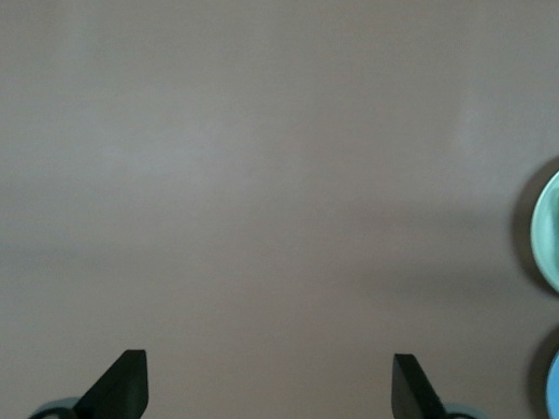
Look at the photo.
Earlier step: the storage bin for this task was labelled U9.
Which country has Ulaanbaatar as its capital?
Ulaanbaatar is the capital of Mongolia.
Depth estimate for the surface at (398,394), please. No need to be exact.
approx. 14 cm
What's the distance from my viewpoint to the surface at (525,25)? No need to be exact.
approx. 50 cm
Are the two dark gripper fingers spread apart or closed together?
Spread apart
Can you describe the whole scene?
A plain, slightly shiny greyish-brown surface fills most of the view. Two dark gripper fingers poke in from the bottom edge, and a pale green round object and a light blue one are partly visible at the right edge.
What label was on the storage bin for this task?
U9
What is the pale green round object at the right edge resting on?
A plain greyish-brown surface
